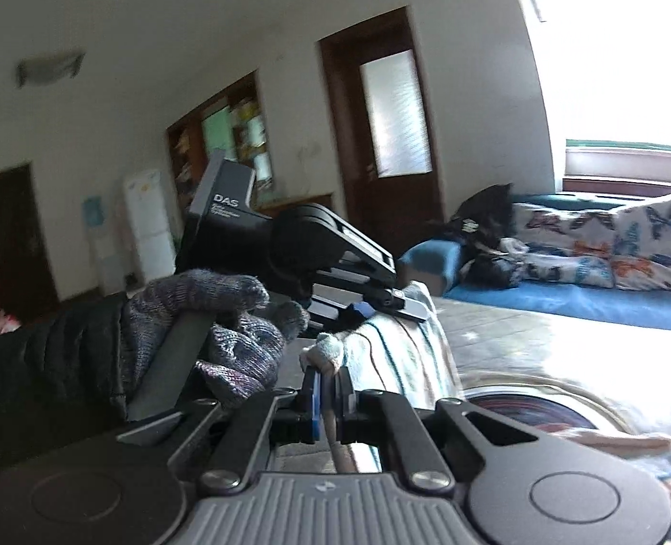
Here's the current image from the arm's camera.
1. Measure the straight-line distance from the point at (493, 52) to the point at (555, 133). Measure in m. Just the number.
0.59
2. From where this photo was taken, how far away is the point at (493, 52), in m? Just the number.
1.65
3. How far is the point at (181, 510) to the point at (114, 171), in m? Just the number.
4.79
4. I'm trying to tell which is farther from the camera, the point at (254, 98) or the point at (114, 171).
point at (114, 171)
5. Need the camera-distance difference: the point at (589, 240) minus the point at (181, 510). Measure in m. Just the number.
1.37
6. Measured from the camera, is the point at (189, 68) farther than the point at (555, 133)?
Yes.
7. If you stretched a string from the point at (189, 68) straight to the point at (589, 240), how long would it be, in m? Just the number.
3.98
